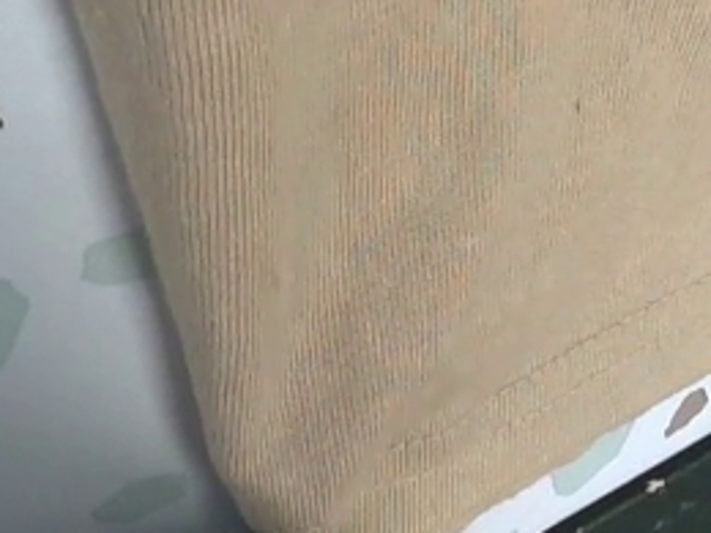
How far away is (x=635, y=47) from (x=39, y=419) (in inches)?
3.06

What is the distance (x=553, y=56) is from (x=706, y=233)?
5.0 cm

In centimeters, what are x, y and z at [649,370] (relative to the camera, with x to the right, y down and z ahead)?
(4.6, 1.6, 16.5)

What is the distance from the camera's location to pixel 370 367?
12.6cm

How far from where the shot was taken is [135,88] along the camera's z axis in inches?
3.55

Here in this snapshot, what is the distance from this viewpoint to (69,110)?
92 mm

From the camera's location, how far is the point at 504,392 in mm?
147

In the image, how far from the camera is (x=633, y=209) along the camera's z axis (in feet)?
0.461

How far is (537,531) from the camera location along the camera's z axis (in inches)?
7.29

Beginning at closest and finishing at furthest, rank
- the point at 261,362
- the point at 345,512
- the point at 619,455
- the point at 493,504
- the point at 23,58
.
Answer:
the point at 23,58 → the point at 261,362 → the point at 345,512 → the point at 493,504 → the point at 619,455

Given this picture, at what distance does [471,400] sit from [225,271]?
53 millimetres

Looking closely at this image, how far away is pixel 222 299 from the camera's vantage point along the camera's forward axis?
0.105 meters

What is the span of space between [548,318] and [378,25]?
0.055 m

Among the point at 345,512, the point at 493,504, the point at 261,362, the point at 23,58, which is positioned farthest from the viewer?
the point at 493,504

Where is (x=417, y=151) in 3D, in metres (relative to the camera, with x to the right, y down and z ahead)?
(0.006, -0.012, 0.115)

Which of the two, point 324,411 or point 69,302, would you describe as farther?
point 324,411

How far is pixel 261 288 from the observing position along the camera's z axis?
107 mm

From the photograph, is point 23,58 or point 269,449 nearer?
point 23,58

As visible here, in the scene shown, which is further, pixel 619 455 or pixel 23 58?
pixel 619 455

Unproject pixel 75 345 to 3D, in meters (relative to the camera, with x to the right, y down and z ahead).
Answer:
(-0.028, 0.008, 0.107)

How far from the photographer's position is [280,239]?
105 millimetres

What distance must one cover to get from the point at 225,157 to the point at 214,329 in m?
0.020
